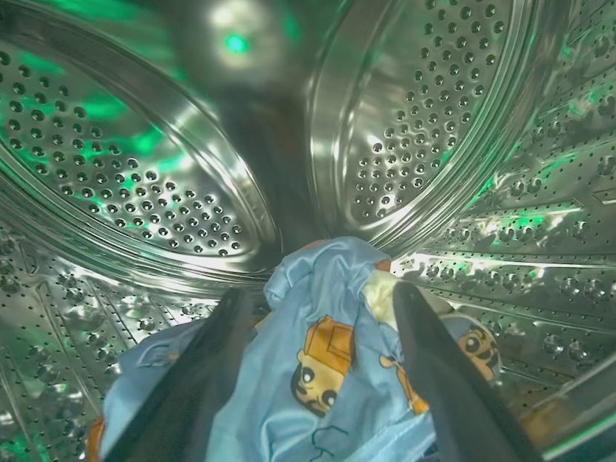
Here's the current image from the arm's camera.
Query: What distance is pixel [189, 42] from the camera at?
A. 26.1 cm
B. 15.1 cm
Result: A
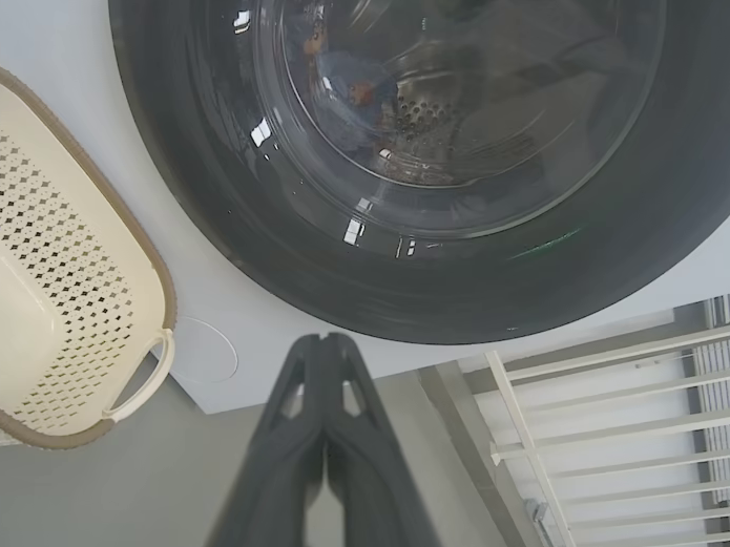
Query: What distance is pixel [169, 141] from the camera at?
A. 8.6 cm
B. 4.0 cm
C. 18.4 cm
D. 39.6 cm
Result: D
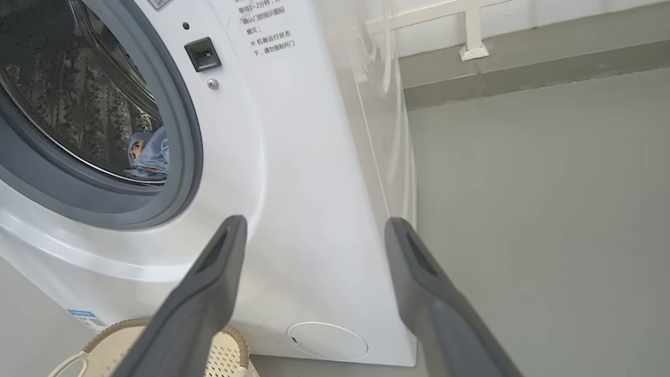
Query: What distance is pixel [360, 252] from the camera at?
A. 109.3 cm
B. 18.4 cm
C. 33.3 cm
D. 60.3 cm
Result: C
